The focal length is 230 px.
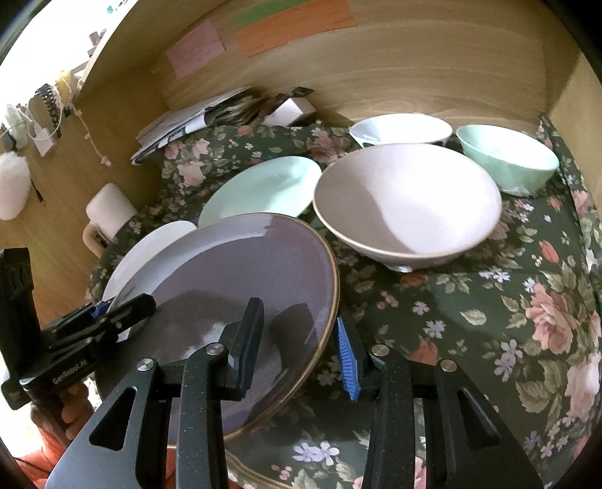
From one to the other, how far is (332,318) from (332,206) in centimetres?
10.9

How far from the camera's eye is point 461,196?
0.166 meters

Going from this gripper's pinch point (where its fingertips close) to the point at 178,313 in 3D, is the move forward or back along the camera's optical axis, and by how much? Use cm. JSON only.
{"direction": "forward", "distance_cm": 2.0}

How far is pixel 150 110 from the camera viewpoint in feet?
1.286

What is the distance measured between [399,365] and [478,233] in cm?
11.4

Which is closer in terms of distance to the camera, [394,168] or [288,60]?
[394,168]

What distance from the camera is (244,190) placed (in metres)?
0.347

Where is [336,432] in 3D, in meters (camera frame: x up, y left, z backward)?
(-0.112, -0.025, -0.107)

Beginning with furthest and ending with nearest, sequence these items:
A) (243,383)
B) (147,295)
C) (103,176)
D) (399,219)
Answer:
(103,176), (399,219), (147,295), (243,383)

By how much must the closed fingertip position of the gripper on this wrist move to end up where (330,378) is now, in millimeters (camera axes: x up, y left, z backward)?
(-48, -22, -4)

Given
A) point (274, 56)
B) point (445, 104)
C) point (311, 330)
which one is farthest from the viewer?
point (274, 56)

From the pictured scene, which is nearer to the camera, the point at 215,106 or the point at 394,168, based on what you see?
the point at 394,168

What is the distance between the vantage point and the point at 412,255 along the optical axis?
115 mm

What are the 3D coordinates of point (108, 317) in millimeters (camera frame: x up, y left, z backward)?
(-52, 143, -130)

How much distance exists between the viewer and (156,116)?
410mm

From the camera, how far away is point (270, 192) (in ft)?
1.049

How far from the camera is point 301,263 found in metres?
0.132

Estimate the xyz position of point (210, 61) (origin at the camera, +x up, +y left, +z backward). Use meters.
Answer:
(0.366, 0.165, -0.319)

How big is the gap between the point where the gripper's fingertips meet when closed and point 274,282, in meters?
0.022

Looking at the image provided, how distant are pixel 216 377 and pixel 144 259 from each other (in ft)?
1.092

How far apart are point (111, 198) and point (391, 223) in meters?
0.423

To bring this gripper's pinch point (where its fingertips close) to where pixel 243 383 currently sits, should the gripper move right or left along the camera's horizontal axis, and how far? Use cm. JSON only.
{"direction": "left", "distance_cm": 1.8}

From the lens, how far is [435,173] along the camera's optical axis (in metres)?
0.191

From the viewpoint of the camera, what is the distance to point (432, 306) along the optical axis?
138 mm

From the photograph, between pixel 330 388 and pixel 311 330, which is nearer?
pixel 311 330

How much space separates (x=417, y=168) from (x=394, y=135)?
14.1 centimetres

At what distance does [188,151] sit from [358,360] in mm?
388
